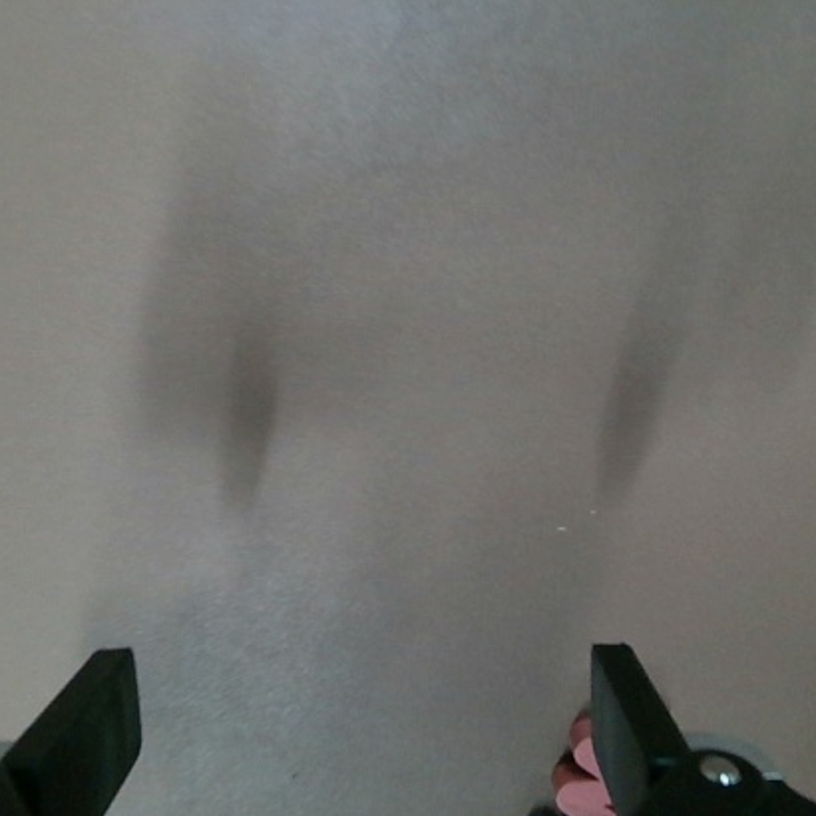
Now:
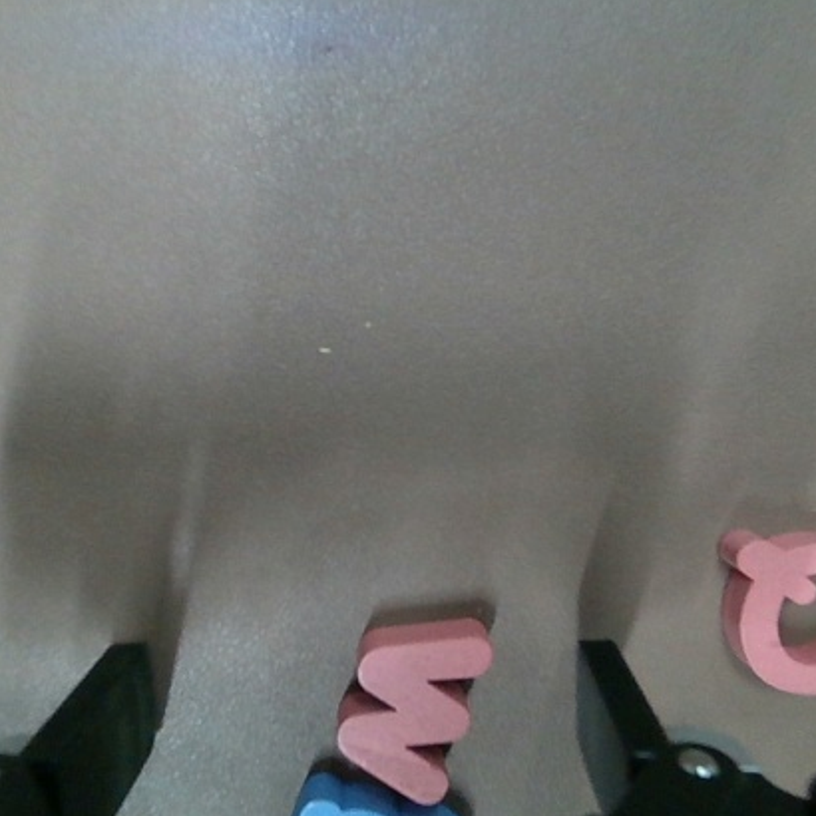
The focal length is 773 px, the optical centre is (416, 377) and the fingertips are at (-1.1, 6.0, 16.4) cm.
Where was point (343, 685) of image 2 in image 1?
[556, 757]
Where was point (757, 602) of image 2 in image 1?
out of view
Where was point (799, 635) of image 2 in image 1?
out of view
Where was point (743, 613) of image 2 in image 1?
out of view
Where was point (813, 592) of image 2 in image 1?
out of view
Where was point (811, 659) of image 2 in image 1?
out of view
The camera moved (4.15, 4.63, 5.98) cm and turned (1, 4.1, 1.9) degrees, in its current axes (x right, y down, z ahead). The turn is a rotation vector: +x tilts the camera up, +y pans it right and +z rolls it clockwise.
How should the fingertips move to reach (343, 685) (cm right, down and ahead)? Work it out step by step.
In image 1: (556, 757)
Lens distortion: small
With the camera's turn undone = (556, 757) rotated by (-1, -4.1, -1.9) degrees = (513, 766)
Parallax in x = 513 - 343 = 170 px
Pixels from centre = 513 - 416 = 97 px
Depth = (focal length · move right - pixels from centre · move ahead) / parallax = (773 · 4.15 - 97 · 5.98) / 170 = (3207.95 - 580.06) / 170 = 2627.89 / 170 = 15.5 cm
Right of the camera = (x - centre x) · depth / focal length = (343 - 416) · 15.5 / 773 = -1.5 cm
Down from the camera = (y - centre y) · depth / focal length = (685 - 377) · 15.5 / 773 = 6.2 cm
Offset = (right, down, depth) - fingertips = (-1.5, 6.2, 15.5) - (-1.1, 6.0, 16.4) = (-0.4, 0.2, -0.9) cm
If I closed now, would that point be between the fingertips? yes
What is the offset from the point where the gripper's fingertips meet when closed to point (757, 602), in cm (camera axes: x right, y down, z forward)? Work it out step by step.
In image 1: out of view, so can't triangulate
Depth by eye ≈ 14.8 cm
Right of the camera = (x - centre x) · depth / focal length = (757 - 416) · 14.8 / 773 = 6.5 cm
Down from the camera = (y - centre y) · depth / focal length = (602 - 377) · 14.8 / 773 = 4.3 cm
Offset = (right, down, depth) - fingertips = (6.5, 4.3, 14.8) - (-1.1, 6.0, 16.4) = (7.6, -1.7, -1.6) cm
If I closed now, would that point be between the fingertips? no
